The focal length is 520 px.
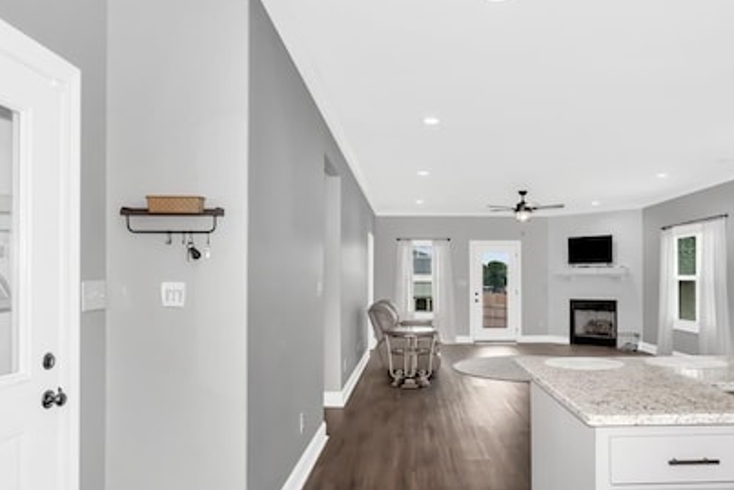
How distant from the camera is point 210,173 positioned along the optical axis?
2346 mm

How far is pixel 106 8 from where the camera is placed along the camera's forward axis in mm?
2428

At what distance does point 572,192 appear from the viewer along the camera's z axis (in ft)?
24.6

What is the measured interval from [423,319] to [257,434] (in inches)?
278

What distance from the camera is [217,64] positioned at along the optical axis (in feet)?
7.81

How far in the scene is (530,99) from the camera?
3724 mm

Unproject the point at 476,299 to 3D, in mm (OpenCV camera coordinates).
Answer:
(2208, 1095, 10009)

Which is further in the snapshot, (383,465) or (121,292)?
(383,465)

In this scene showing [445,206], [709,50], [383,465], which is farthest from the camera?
[445,206]

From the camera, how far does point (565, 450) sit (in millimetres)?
1647

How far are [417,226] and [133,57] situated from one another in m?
7.92

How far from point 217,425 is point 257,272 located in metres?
0.68

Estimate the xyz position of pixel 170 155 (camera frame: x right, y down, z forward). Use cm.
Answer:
(-81, -37, 236)

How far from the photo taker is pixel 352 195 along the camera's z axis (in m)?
6.37

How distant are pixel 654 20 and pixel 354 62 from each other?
170cm

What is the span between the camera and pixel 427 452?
3.73 meters

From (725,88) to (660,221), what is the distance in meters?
5.30

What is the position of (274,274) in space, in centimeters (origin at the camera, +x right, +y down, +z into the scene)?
(-46, 16, 275)

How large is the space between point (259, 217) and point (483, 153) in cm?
343

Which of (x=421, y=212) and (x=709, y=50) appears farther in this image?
(x=421, y=212)

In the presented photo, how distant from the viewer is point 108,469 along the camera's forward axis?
7.52ft

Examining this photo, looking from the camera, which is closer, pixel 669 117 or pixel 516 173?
pixel 669 117

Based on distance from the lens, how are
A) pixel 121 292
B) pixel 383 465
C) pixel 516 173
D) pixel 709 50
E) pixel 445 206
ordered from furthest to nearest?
1. pixel 445 206
2. pixel 516 173
3. pixel 383 465
4. pixel 709 50
5. pixel 121 292
